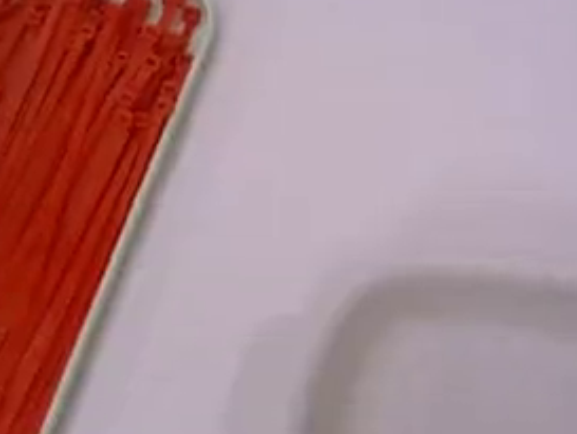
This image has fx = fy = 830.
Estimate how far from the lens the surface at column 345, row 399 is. 13.7 inches
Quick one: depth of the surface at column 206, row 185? 16.0 inches
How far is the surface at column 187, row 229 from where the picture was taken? 15.6 inches
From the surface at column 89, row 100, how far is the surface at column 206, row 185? 3.0 inches
